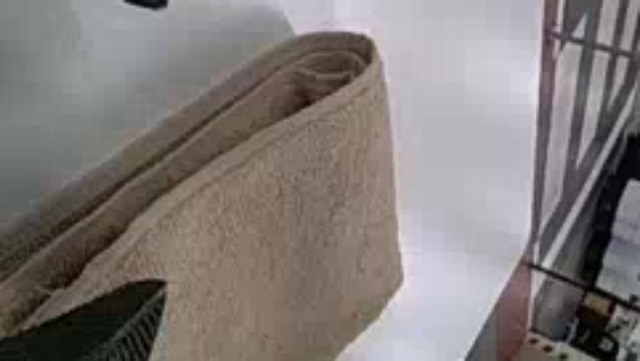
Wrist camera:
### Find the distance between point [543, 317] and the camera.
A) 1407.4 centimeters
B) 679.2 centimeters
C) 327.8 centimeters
B

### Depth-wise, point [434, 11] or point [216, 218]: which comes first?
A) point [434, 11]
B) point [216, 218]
B

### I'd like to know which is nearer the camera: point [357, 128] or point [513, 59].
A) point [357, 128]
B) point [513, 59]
A

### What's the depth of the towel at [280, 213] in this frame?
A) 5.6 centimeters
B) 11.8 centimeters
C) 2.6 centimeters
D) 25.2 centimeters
D

